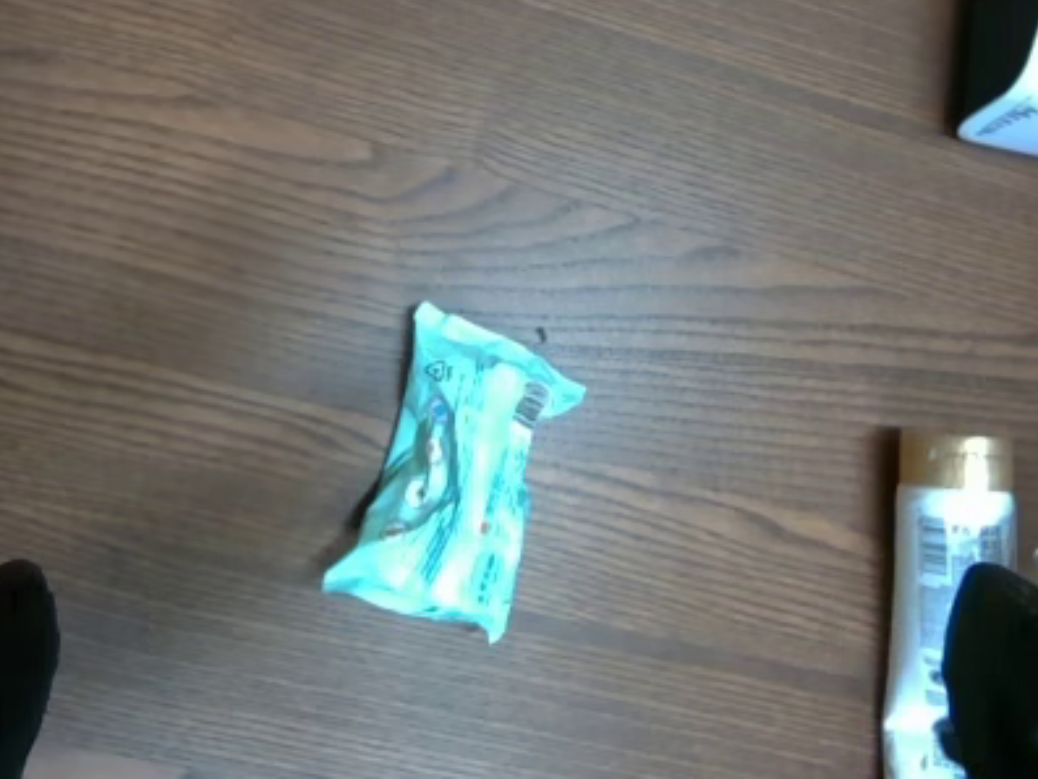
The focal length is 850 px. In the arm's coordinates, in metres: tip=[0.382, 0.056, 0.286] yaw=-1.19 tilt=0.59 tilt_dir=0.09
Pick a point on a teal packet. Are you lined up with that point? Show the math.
Teal packet: at (427, 568)
Going straight down, the gripper lands at: (361, 455)
Offset right in the picture ≈ 0.026 m
Offset up in the picture ≈ -0.045 m
Picture right, in the arm's axes = (cos(yaw), sin(yaw)) = (cos(-1.19), sin(-1.19)) = (0.372, -0.928)
Picture up, in the arm's axes = (-sin(yaw), cos(yaw)) = (0.928, 0.372)
Move = offset right × picture right + offset up × picture up = 0.026 × (0.372, -0.928) + (-0.045) × (0.928, 0.372) = (-0.032, -0.041) m
Goal = tip + move = (0.382, 0.056) + (-0.032, -0.041) = (0.350, 0.015) m
Length of the move = √((-0.032)² + (-0.041)²) = 0.052 m
Lined up (within 0.02 m)? 0.052 ≥ 0.02, so no
